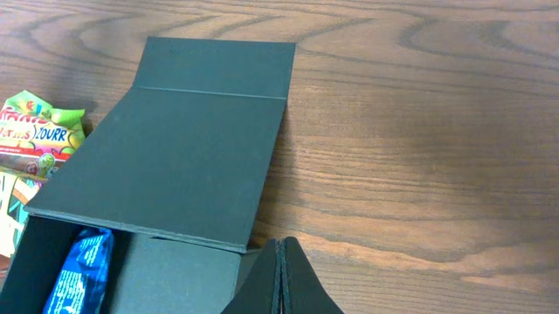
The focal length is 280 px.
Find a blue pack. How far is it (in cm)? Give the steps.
Position in the image: (79, 291)
Edge pixels: (63, 267), (106, 281)
Apparent span = sqrt((106 - 63)**2 + (281 - 267)**2) = 45 px
Physical span ~ 4.0 cm
Depth = focal length * physical span / apparent span = 280 * 4.0 / 45 = 24.9 cm
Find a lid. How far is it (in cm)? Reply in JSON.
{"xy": [162, 177], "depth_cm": 25.7}
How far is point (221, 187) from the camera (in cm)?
24.6
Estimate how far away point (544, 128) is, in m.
0.285
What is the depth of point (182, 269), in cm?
28.9
